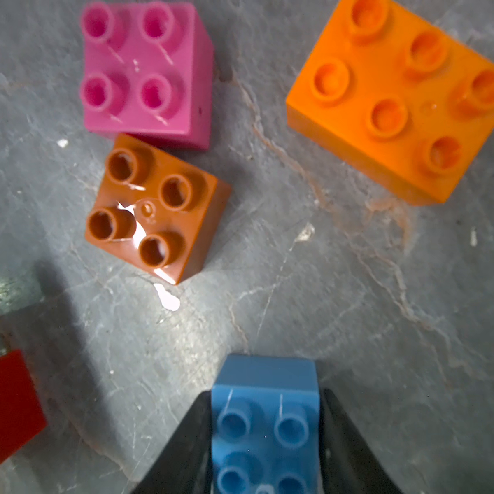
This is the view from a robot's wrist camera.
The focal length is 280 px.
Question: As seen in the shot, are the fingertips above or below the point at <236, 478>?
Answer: above

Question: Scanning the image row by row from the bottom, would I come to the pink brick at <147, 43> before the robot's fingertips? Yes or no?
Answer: no

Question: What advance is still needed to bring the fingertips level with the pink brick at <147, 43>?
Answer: 2.6 cm

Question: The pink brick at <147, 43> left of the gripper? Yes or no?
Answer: yes

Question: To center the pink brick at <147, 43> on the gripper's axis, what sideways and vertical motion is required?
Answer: left: 3.2 cm and up: 10.0 cm

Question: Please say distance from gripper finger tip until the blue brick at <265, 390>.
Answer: 1.9 cm

